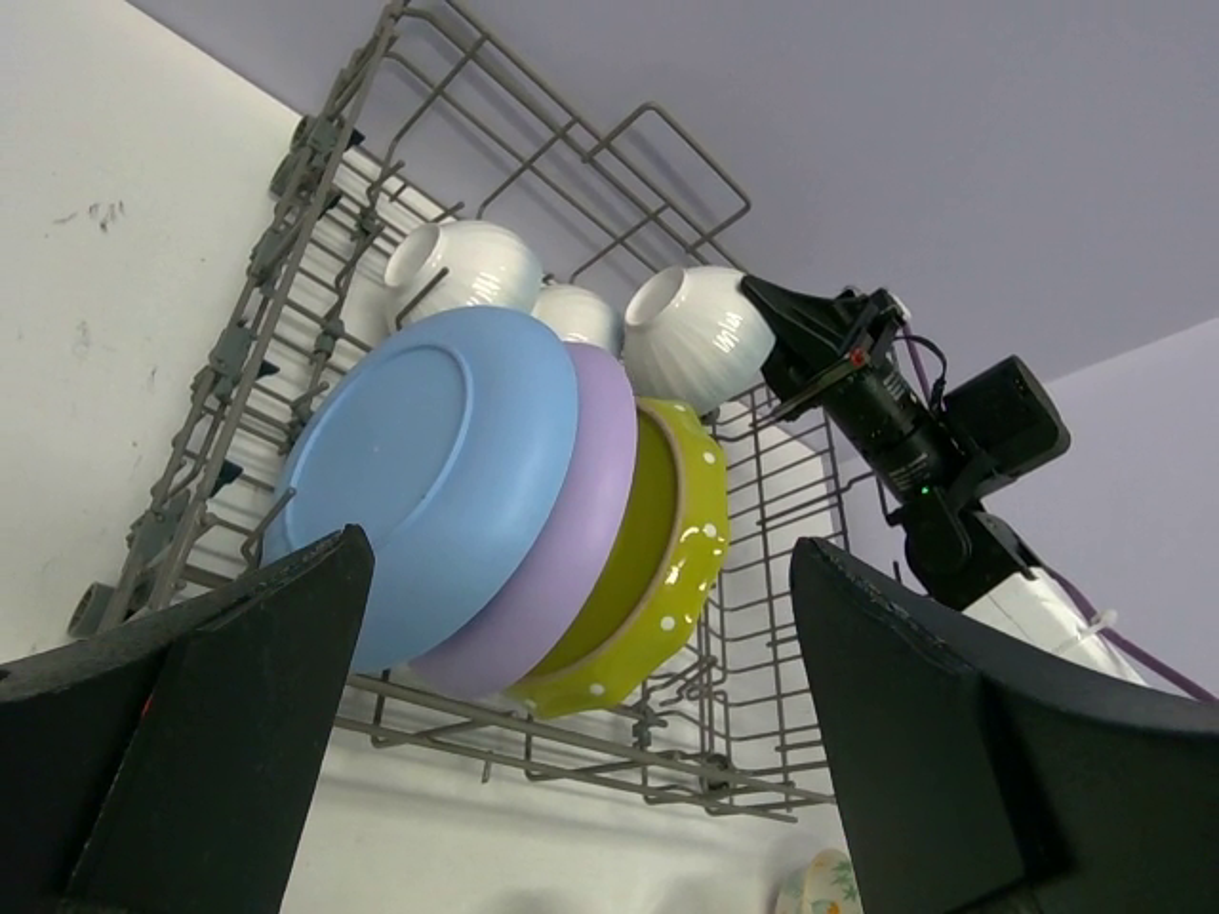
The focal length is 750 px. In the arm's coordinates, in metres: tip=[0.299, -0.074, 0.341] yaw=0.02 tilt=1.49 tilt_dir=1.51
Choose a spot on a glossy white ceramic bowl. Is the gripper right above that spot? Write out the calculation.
Glossy white ceramic bowl: at (574, 313)
Spot straight below the gripper: (88, 762)
Error right in the picture ≈ 0.167 m
Error up in the picture ≈ 0.314 m
Picture right, in the arm's axes = (cos(yaw), sin(yaw)) = (cos(0.02), sin(0.02)) = (1.000, 0.020)
Picture up, in the arm's axes = (-sin(yaw), cos(yaw)) = (-0.020, 1.000)
Move = error right · picture right + error up · picture up = 0.167 · (1.000, 0.020) + 0.314 · (-0.020, 1.000) = (0.161, 0.317) m
New position = tip + move = (0.299, -0.074) + (0.161, 0.317) = (0.460, 0.243) m
Distance to move = √(0.161² + 0.317²) = 0.356 m
Lined up (within 0.02 m)? 0.356 ≥ 0.02, so no
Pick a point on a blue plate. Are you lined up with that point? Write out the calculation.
Blue plate: at (439, 448)
Spot straight below the gripper: (88, 762)
Error right in the picture ≈ 0.048 m
Error up in the picture ≈ 0.115 m
Picture right, in the arm's axes = (cos(yaw), sin(yaw)) = (cos(0.02), sin(0.02)) = (1.000, 0.020)
Picture up, in the arm's axes = (-sin(yaw), cos(yaw)) = (-0.020, 1.000)
Move = error right · picture right + error up · picture up = 0.048 · (1.000, 0.020) + 0.115 · (-0.020, 1.000) = (0.046, 0.116) m
New position = tip + move = (0.299, -0.074) + (0.046, 0.116) = (0.345, 0.042) m
Distance to move = √(0.046² + 0.116²) = 0.125 m
Lined up (within 0.02 m)? 0.125 ≥ 0.02, so no
